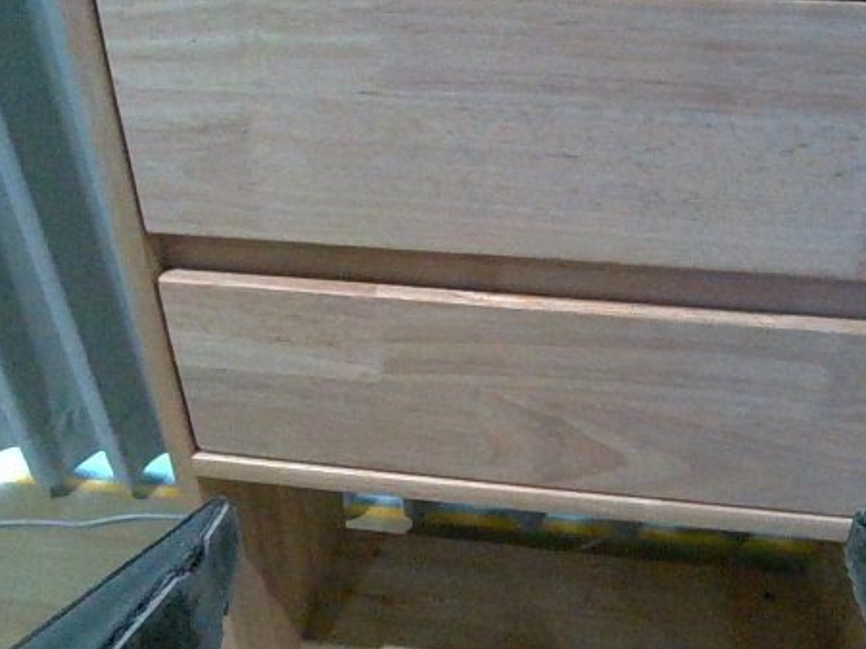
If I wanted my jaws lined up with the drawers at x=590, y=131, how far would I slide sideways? The left-right offset of the drawers at x=590, y=131 with respect to the end effector is 1.9in right.
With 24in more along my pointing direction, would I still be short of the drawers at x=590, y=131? No
